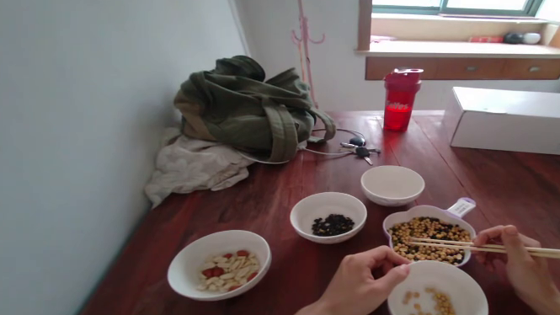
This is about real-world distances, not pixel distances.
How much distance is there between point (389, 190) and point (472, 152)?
0.356 m

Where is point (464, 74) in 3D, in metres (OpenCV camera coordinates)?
(1.283, -0.807, 1.735)

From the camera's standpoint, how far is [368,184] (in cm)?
45.7

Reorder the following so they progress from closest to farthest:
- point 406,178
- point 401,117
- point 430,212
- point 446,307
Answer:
point 446,307 → point 430,212 → point 406,178 → point 401,117

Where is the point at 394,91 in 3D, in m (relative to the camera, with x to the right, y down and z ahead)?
(0.282, -0.224, 0.659)

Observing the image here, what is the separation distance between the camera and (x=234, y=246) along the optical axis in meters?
0.414

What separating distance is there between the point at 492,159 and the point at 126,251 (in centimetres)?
77.7

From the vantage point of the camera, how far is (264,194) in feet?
1.834

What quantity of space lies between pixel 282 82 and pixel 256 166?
0.977ft

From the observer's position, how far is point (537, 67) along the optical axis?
158.9cm

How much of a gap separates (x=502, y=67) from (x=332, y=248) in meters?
2.181

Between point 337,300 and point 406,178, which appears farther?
point 406,178

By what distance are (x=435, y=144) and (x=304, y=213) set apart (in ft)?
1.492

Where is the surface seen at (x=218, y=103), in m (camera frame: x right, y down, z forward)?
(-0.119, -0.146, 0.666)

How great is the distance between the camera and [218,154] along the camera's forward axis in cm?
59.9

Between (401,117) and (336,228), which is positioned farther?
(401,117)

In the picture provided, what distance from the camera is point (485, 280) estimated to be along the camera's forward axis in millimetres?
277

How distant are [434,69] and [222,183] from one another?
190.2cm

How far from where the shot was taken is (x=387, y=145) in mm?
678

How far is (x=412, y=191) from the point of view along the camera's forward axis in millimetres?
425

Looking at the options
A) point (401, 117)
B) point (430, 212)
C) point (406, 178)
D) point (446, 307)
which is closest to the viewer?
point (446, 307)

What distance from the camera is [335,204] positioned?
0.451 meters
